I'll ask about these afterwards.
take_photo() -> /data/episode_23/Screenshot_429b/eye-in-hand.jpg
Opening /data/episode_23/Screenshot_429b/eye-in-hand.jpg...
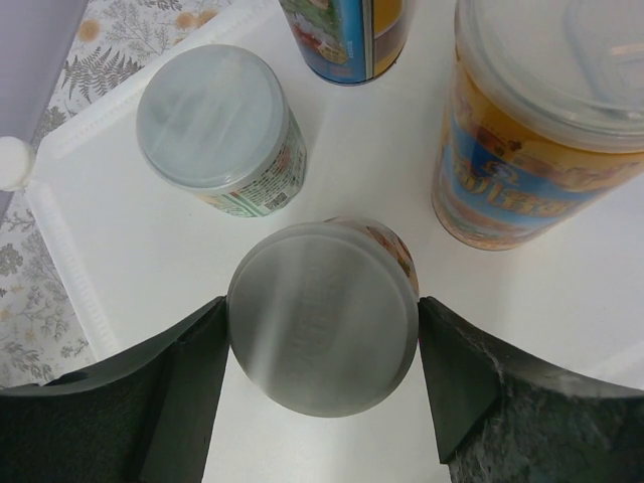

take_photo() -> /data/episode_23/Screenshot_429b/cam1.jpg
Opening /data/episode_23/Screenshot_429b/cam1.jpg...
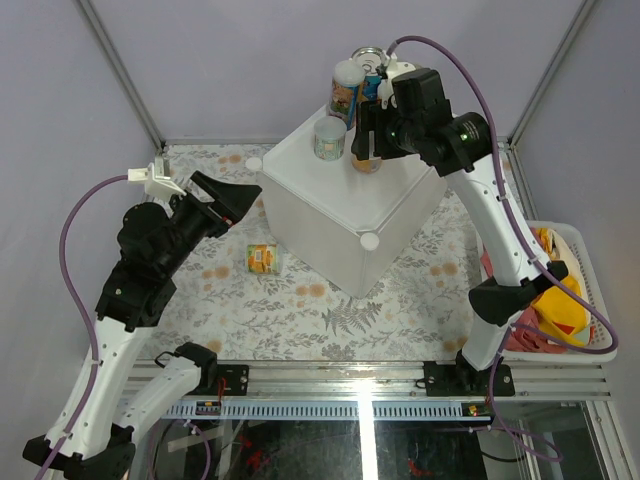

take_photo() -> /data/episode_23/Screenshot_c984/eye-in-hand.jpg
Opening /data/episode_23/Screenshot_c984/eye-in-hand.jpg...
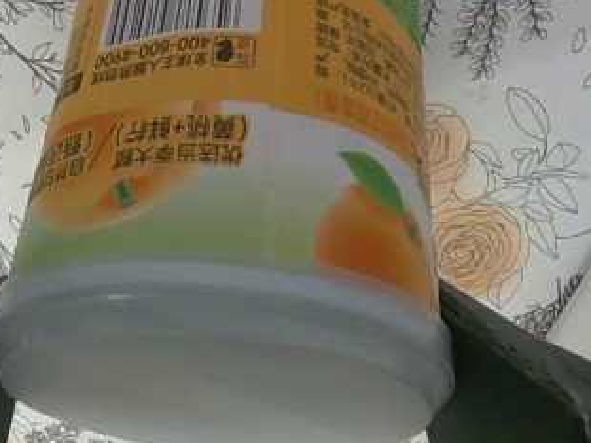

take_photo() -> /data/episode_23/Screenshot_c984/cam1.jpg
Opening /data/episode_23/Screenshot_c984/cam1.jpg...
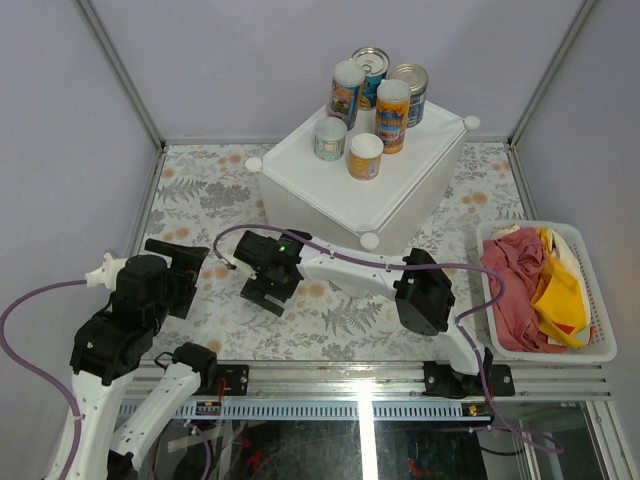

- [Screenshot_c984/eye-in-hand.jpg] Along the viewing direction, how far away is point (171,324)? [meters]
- 0.094 m.
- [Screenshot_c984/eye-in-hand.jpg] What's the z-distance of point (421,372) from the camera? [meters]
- 0.107 m.
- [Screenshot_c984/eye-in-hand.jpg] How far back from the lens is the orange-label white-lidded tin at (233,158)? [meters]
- 0.102 m.
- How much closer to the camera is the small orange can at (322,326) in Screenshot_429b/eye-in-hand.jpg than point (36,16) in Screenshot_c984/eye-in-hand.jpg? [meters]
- 0.066 m.
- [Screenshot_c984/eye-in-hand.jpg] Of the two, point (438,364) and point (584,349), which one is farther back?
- Point (584,349).
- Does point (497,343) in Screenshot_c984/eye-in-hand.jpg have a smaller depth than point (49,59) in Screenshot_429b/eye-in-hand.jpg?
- Yes.
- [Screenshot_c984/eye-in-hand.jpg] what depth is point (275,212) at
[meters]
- 0.099 m.
